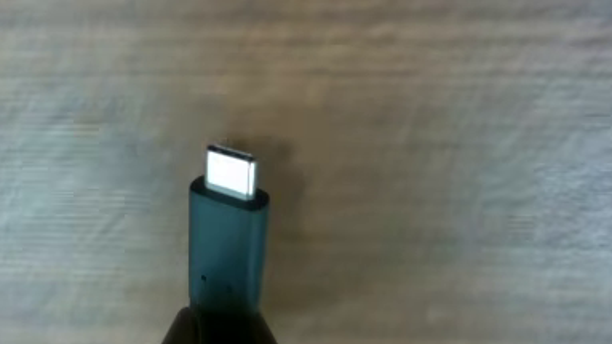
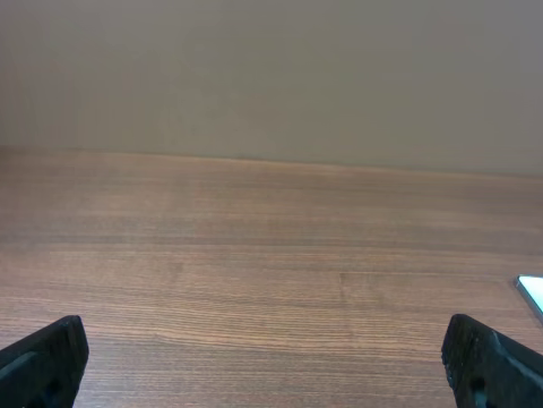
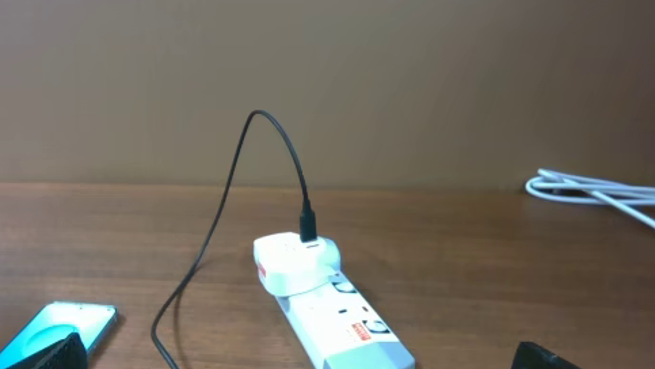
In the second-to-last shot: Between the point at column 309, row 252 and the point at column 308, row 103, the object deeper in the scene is the point at column 308, row 103.
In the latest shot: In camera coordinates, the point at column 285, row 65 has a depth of 585 mm.
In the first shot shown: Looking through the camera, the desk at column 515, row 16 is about 73 mm away.
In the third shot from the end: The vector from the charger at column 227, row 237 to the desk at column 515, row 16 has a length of 51 mm.
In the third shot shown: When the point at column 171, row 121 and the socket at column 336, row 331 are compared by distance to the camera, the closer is the socket at column 336, row 331.
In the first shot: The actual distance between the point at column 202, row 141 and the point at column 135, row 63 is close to 16 mm.
